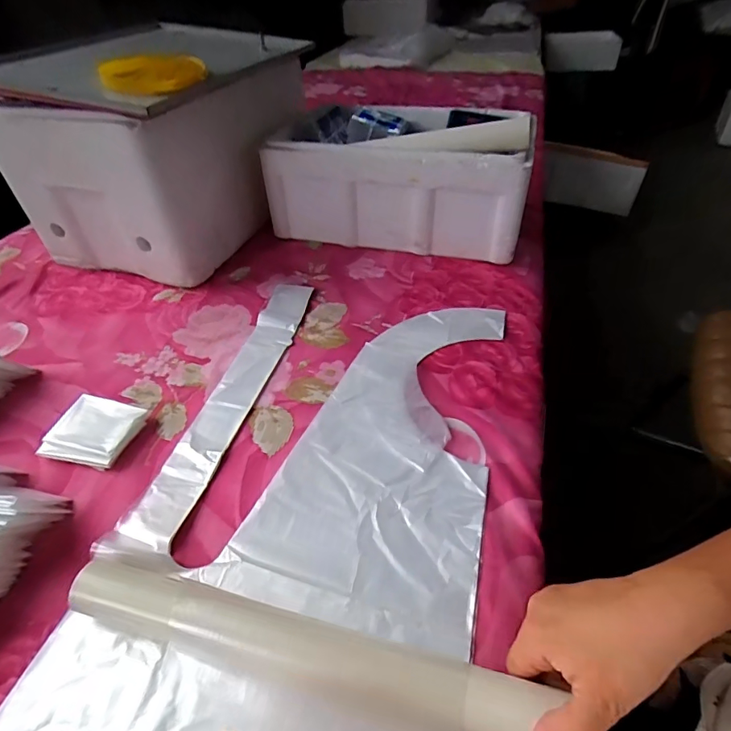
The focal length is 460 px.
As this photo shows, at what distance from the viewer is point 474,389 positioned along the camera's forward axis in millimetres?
515

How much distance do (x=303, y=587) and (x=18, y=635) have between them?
0.216 metres

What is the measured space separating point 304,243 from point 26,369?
419 millimetres

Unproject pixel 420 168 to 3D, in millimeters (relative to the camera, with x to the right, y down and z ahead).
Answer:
(75, -267, 622)

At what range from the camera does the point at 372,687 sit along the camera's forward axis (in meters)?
0.299

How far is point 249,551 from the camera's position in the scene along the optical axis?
391mm

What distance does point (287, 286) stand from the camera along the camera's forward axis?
66.7 centimetres

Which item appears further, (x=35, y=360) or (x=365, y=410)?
(x=35, y=360)

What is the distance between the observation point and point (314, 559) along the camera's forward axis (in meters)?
0.386

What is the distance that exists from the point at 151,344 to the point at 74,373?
0.092 meters

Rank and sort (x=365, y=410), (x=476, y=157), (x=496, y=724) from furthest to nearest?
(x=476, y=157)
(x=365, y=410)
(x=496, y=724)

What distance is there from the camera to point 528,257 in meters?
0.716

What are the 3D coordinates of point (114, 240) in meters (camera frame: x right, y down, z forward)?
(-0.357, -0.178, 0.653)

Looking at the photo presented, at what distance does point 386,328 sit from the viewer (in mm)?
603

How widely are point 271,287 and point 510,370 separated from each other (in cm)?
35.5

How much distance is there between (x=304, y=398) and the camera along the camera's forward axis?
0.517 meters

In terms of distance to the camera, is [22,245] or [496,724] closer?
[496,724]

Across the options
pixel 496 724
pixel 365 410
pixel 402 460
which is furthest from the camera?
pixel 365 410

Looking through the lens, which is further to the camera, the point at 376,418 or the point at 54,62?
the point at 54,62

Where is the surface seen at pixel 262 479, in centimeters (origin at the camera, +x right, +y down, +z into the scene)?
(-10.1, 11.1, 44.7)

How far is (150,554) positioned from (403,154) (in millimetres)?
555

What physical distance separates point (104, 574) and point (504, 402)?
0.403 meters

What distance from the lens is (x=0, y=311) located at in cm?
65.3
